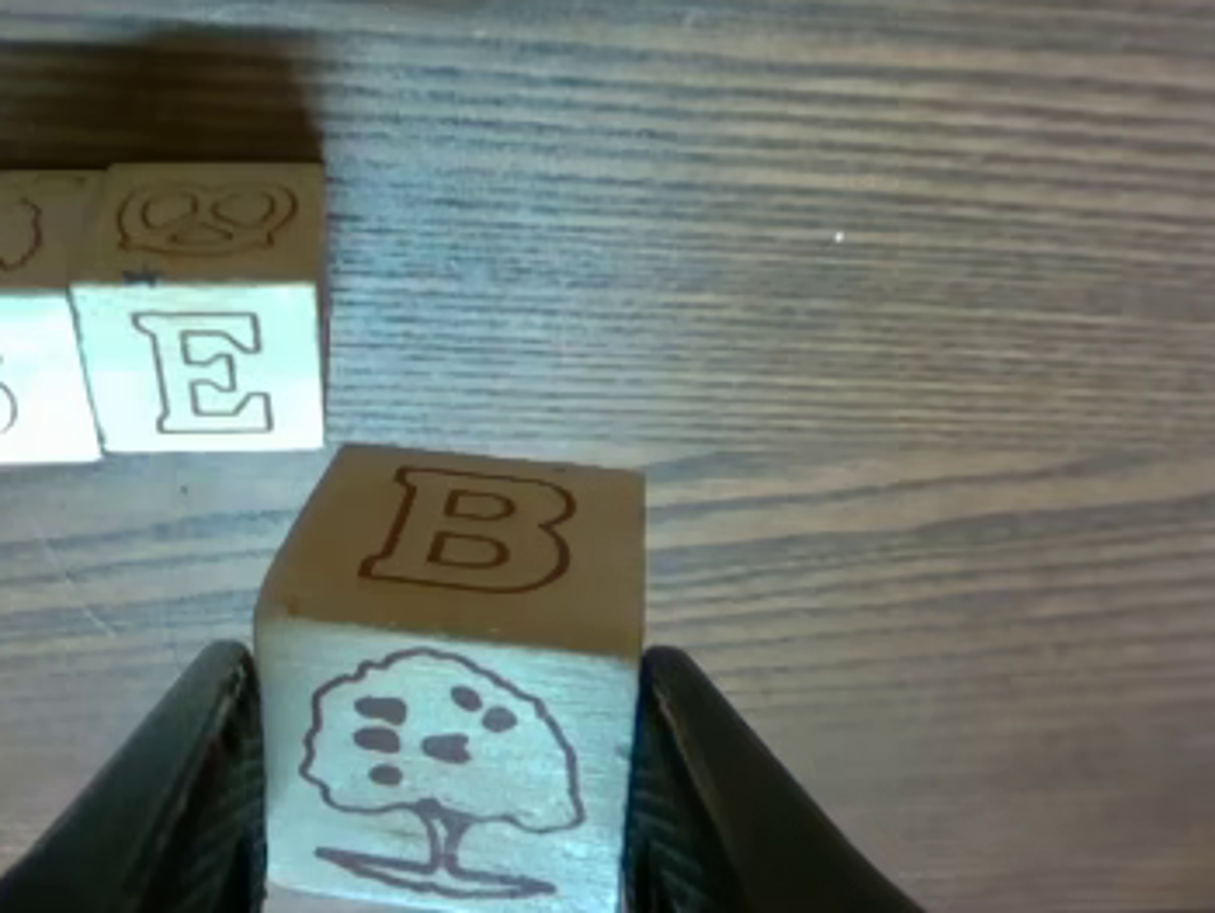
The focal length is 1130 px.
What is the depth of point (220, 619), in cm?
22.2
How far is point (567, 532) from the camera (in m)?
0.099
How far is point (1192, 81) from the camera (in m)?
0.161
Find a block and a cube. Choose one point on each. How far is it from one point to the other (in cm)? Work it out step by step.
Block: pixel (449, 612), depth ≈ 8.6 cm
Cube: pixel (196, 289), depth ≈ 13.8 cm
Gap across the image ≈ 4.0 cm
Depth gap = 13.8 − 8.6 = 5.2 cm
Straight-line distance = √(gap across the image² + depth gap²) = √(4.0² + 5.2²) = 6.6 cm
